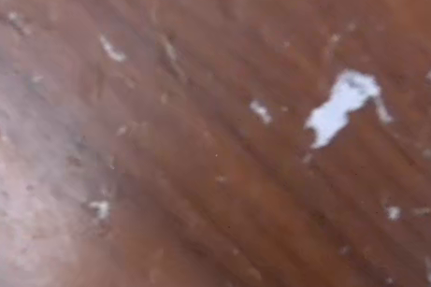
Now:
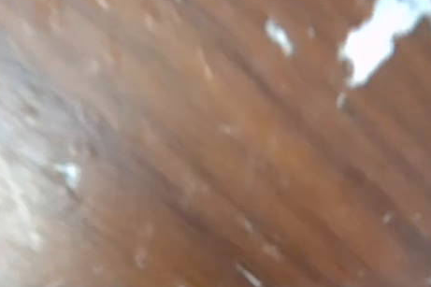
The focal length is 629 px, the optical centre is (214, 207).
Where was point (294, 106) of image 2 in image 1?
[271, 162]
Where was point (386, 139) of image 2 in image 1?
[342, 189]
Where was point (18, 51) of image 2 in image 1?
[67, 118]
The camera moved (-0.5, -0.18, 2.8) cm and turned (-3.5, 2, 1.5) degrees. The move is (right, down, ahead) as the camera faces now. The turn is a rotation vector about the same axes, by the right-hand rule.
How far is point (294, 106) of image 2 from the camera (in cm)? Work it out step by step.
Same point in image 1: (271, 162)
Lens distortion: small, but non-square pixels can throw off triangulation
Depth by eye ≈ 8.8 cm
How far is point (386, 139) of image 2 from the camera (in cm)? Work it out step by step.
Same point in image 1: (342, 189)
Lens distortion: small, but non-square pixels can throw off triangulation
Depth by eye ≈ 9.0 cm
